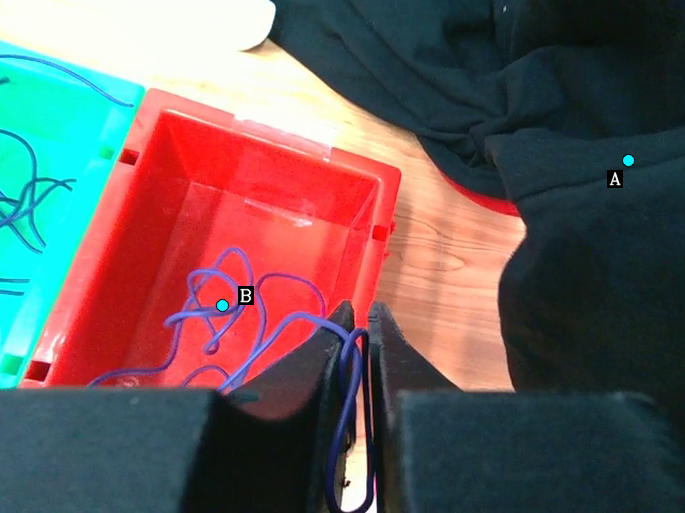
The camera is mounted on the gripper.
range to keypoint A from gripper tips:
9 cm
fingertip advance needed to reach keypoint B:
6 cm
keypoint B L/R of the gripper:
left
